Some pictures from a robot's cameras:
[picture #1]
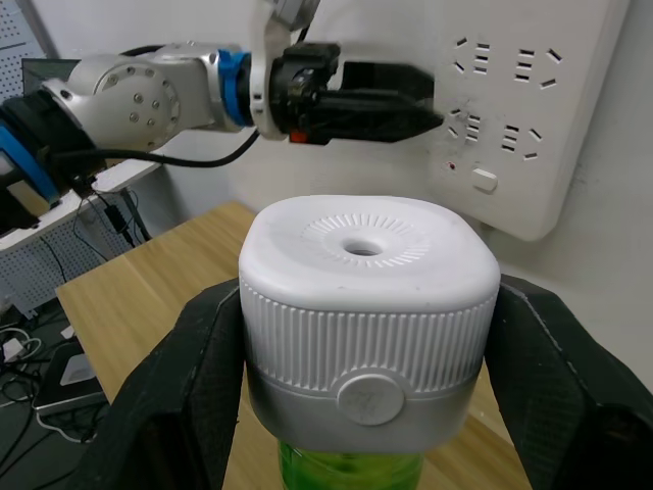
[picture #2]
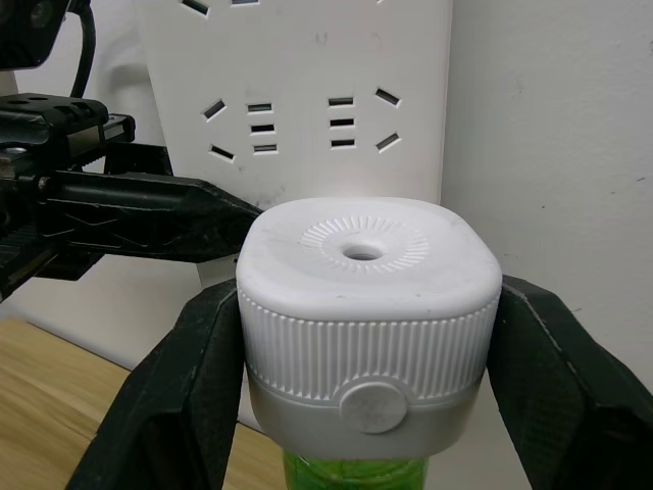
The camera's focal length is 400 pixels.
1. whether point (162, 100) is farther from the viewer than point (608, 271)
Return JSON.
{"answer": false}
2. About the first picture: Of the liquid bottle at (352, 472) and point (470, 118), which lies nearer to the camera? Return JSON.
{"answer": "liquid bottle at (352, 472)"}
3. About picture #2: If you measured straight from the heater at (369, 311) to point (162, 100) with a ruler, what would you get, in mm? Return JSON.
{"answer_mm": 89}
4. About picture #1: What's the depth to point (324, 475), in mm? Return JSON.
{"answer_mm": 89}
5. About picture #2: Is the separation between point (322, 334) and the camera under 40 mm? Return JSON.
{"answer": false}
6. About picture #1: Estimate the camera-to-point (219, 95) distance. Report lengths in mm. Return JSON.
{"answer_mm": 272}
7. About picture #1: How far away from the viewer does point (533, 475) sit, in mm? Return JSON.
{"answer_mm": 69}
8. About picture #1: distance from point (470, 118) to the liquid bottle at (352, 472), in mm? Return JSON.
{"answer_mm": 228}
